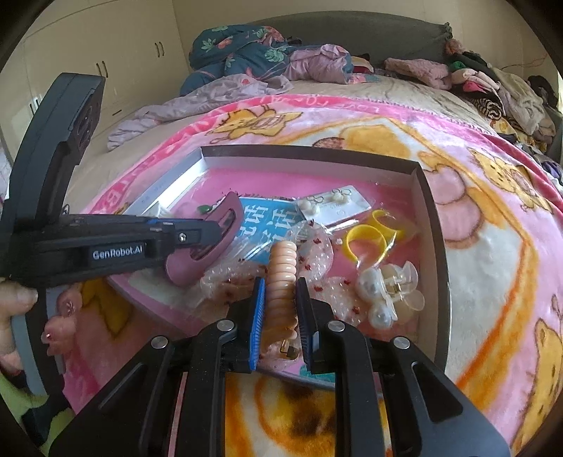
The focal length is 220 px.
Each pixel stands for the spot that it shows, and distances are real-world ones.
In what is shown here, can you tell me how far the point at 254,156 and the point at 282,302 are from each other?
0.217 m

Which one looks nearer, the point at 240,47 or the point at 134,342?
the point at 134,342

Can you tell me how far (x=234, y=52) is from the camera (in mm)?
908

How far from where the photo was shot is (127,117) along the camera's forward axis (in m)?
1.612

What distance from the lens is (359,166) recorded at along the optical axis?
0.231m

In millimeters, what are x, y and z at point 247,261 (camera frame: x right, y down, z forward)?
(-21, 20, 144)

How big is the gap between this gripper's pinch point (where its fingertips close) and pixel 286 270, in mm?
15

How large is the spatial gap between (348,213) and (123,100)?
97.80 inches

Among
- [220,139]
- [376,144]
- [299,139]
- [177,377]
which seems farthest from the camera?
[220,139]

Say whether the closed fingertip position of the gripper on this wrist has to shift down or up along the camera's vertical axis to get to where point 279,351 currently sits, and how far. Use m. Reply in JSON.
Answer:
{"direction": "down", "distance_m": 0.022}

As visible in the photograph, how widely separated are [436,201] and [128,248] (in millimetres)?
287

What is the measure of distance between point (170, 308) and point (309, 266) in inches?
4.59

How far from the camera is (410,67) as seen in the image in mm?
896

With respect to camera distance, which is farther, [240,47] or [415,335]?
[240,47]

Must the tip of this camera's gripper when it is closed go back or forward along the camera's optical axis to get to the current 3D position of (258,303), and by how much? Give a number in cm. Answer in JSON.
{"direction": "back", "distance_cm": 3.6}

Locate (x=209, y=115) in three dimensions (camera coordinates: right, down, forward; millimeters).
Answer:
(-192, -319, 510)

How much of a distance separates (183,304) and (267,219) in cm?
11.0

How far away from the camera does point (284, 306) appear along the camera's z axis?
0.361 feet

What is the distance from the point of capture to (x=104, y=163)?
0.606 metres

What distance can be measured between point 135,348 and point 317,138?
37.7 cm

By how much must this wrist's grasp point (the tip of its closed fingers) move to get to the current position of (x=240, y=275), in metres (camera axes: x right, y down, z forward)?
(-0.026, -0.008, 0.007)

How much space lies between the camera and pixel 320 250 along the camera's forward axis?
0.482 ft

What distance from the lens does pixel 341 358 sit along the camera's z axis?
0.199ft

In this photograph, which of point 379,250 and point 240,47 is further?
point 240,47

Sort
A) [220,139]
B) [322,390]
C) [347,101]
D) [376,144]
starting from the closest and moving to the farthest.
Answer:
[322,390]
[376,144]
[220,139]
[347,101]

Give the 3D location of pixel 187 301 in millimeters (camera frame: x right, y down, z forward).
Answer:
(-73, 56, 155)

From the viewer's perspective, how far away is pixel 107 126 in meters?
1.425
